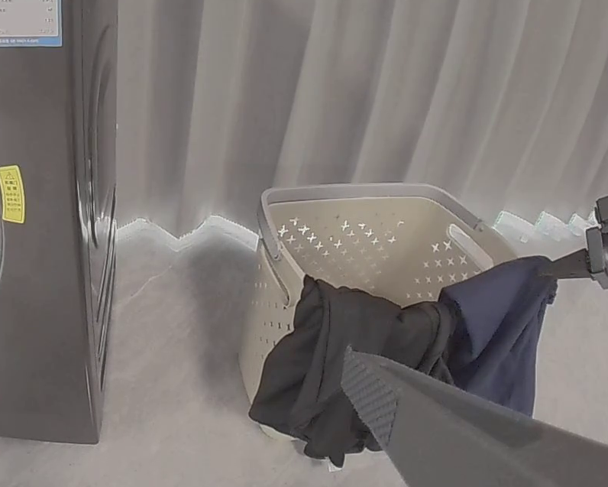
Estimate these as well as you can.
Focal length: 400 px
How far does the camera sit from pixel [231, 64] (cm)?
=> 81.8 centimetres
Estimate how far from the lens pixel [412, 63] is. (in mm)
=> 966 millimetres
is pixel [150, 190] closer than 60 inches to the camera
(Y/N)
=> Y
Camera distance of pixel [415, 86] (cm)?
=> 99.9 centimetres
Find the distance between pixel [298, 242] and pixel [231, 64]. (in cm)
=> 43.0 centimetres
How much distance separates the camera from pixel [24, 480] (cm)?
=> 46.5 centimetres
